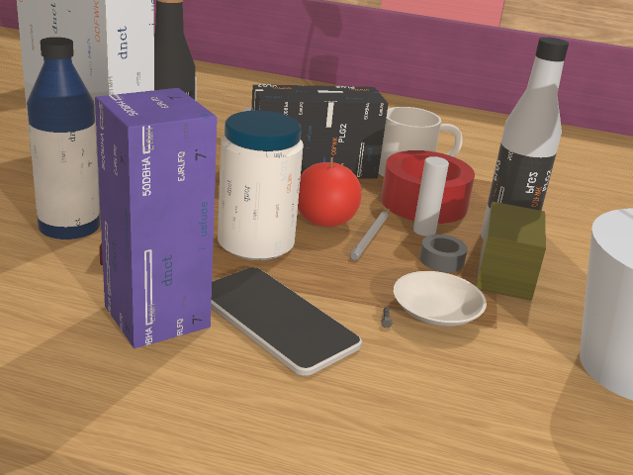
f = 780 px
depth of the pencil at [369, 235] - 86cm
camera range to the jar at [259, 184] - 76cm
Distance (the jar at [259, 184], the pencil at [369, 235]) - 16cm
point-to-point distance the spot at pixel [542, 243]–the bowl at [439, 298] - 11cm
